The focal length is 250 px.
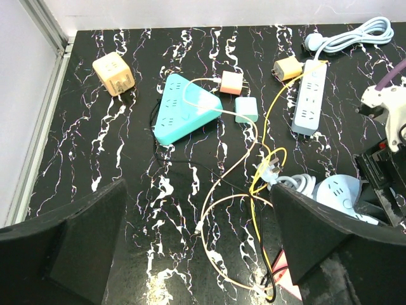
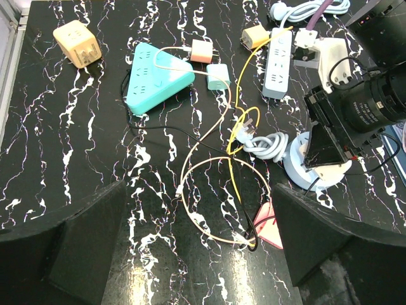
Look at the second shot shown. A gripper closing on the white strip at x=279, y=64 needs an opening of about forty-five millimetres.
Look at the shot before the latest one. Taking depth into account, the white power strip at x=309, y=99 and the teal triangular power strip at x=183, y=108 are two hundred forty-five millimetres apart.
